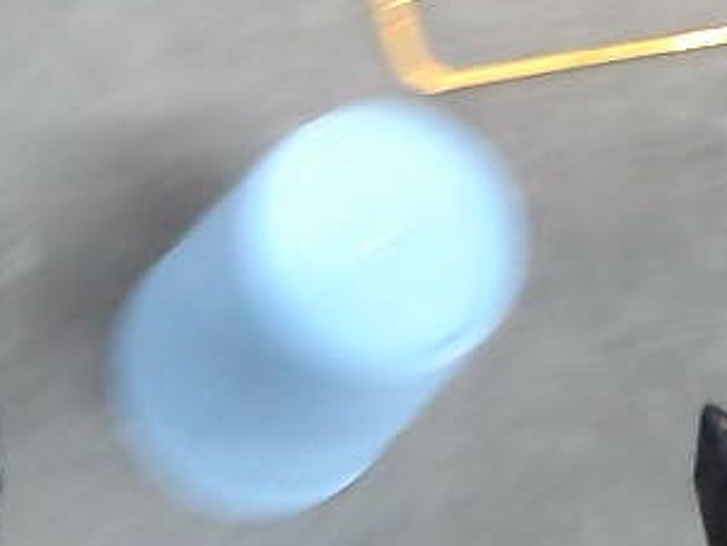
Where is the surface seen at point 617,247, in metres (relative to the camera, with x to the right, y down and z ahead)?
(0.085, -0.009, 0.370)

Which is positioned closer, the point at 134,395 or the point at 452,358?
the point at 452,358

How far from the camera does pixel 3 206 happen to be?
31.4 cm

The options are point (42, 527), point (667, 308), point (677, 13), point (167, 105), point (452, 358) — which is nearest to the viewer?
point (452, 358)

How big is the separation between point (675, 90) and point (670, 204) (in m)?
0.046

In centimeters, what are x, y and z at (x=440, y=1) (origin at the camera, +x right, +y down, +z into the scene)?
(2.7, -9.6, 38.1)

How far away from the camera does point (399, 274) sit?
222 mm

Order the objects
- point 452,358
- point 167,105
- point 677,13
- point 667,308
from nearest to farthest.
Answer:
1. point 452,358
2. point 167,105
3. point 667,308
4. point 677,13

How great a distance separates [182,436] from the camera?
283 mm

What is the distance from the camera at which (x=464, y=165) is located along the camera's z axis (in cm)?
23.4

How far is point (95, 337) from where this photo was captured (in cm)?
31.1

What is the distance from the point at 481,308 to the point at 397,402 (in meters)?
0.032

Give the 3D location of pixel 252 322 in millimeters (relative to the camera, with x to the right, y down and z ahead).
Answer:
(-22, 10, 222)

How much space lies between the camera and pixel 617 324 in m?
0.361

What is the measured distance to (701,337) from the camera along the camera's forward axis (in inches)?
14.51

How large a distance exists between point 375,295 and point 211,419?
0.216 feet

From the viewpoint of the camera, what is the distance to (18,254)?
12.26 inches

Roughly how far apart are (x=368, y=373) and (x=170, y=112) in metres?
0.150

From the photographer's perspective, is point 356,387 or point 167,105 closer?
point 356,387

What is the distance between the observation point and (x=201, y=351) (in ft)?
0.810

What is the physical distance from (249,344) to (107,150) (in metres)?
0.126

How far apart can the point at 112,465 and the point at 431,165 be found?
0.433 feet

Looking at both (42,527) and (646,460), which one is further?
(646,460)
